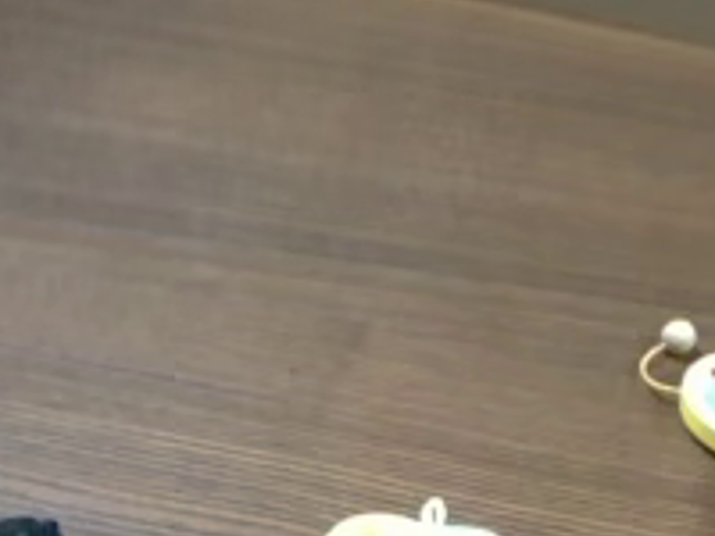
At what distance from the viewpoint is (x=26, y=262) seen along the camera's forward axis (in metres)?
0.41

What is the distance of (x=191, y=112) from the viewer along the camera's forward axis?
0.50m

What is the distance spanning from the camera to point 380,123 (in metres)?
0.50

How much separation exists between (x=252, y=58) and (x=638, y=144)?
177mm

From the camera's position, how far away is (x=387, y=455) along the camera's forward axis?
347mm

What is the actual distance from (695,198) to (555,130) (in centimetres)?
7.2

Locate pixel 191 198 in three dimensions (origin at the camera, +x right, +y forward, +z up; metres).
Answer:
(-0.057, 0.447, 0.026)

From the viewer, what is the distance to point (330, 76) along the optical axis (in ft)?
1.74

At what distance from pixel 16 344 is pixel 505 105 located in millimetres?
236

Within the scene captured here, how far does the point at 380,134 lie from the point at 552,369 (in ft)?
0.50

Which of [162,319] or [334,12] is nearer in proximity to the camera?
[162,319]

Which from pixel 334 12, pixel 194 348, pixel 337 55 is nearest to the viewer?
pixel 194 348

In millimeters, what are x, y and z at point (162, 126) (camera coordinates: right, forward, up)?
(-74, 485, 57)

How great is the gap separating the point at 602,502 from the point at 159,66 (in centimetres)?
29.1

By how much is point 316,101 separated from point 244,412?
7.47 inches

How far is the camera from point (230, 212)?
44.0 centimetres

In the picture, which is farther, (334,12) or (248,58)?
(334,12)

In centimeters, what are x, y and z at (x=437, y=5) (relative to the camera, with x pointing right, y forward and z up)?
(4.2, 60.0, 13.6)

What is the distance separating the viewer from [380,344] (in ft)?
1.27

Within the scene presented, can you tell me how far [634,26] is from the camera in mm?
594

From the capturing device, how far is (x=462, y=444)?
0.35m

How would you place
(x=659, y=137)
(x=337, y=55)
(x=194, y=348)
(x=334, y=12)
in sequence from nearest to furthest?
(x=194, y=348), (x=659, y=137), (x=337, y=55), (x=334, y=12)
